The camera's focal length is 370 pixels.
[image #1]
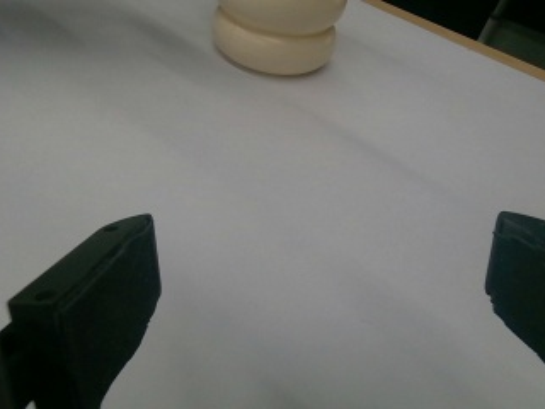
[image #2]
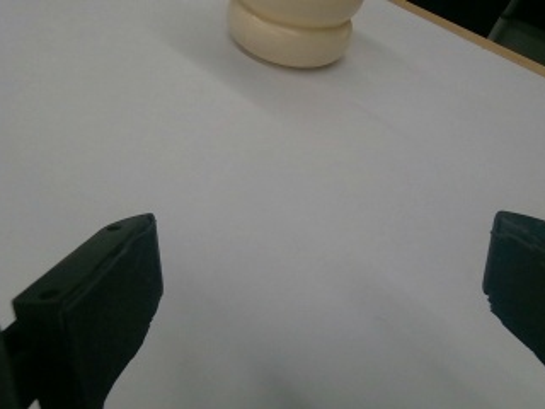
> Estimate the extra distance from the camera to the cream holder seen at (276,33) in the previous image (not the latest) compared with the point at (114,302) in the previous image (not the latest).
194 millimeters
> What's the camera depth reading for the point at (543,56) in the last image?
1302 millimeters
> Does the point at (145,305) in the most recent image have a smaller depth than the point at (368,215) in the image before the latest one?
Yes
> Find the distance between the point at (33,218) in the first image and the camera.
172 millimeters
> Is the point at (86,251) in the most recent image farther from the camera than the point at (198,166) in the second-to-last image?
No
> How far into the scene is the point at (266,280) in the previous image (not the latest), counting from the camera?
167 millimeters
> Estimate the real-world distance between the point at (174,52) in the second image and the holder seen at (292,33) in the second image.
87 millimeters
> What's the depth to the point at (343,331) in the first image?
155 millimeters
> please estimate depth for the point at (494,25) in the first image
1369 millimeters
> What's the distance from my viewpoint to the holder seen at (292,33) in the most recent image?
266 millimeters
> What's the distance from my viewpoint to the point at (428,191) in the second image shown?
220 millimeters
